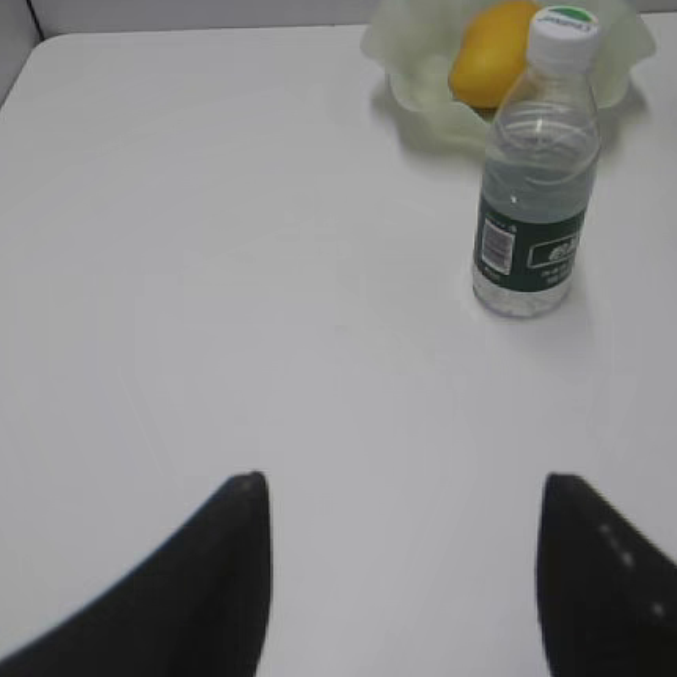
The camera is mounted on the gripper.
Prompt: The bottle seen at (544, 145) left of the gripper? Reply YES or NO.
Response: NO

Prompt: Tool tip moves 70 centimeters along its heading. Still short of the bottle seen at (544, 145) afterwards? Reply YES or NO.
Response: NO

